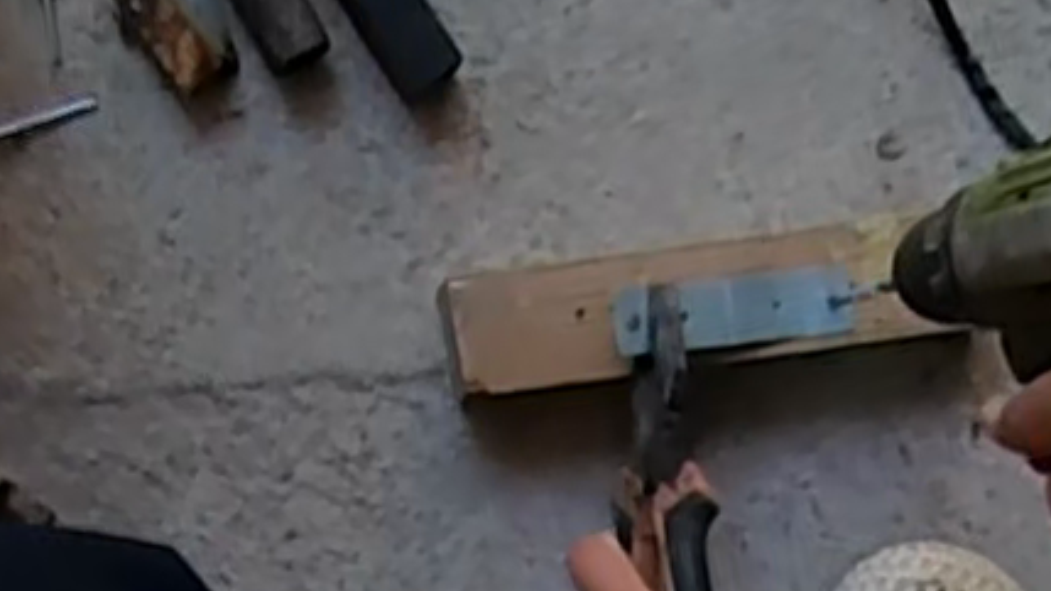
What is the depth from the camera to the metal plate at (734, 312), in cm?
57.9
